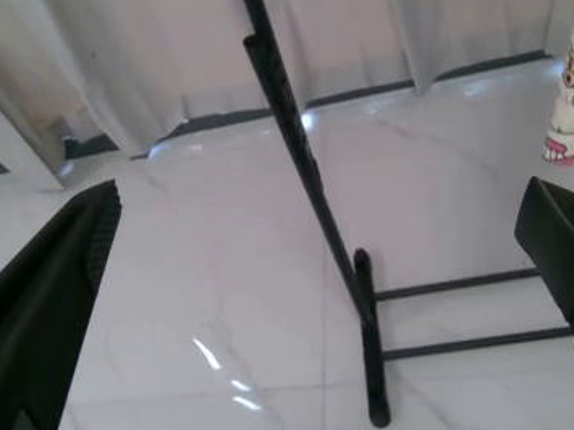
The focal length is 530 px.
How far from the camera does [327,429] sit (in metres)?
1.030

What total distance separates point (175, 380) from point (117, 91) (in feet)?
2.812

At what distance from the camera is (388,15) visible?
1.433 m

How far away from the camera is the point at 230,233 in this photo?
1419 mm

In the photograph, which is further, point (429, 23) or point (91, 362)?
point (429, 23)

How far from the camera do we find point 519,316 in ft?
3.507

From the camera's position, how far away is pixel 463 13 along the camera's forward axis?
143.1cm

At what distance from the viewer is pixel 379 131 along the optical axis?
4.927 ft

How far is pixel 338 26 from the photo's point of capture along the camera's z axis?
4.783 feet

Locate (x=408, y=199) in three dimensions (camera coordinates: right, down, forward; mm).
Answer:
(303, -39, 1329)

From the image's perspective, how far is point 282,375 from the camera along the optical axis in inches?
44.31

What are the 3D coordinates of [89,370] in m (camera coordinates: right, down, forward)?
(-0.476, 0.376, 1.261)

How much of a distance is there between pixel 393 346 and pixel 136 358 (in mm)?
604

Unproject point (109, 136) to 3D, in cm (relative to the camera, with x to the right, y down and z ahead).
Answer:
(-56.2, -24.9, 165.1)

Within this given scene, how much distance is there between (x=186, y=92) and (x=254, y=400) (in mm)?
967

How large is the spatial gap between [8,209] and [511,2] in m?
1.670

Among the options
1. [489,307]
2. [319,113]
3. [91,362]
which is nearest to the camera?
[489,307]

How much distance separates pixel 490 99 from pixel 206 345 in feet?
3.286

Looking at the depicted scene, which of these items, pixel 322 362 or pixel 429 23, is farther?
pixel 429 23

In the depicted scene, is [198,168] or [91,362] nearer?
[91,362]

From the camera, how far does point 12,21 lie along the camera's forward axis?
1426 mm

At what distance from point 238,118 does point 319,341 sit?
82.0 centimetres

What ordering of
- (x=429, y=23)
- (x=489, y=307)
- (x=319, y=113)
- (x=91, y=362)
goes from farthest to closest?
(x=319, y=113) → (x=429, y=23) → (x=91, y=362) → (x=489, y=307)
